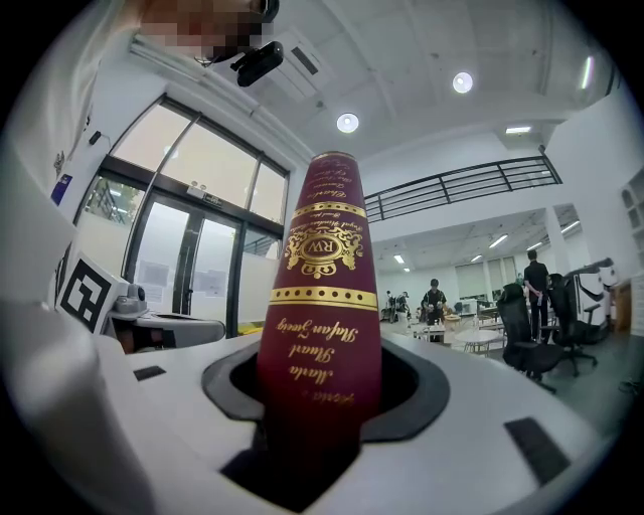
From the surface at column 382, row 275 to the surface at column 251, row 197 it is 24.2 feet.
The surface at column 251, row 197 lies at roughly 9.6 feet from the camera.
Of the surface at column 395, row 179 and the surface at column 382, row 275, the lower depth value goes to the surface at column 395, row 179.
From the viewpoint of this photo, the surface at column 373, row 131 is 12.1 feet away.
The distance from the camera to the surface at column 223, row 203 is 7.7 feet.
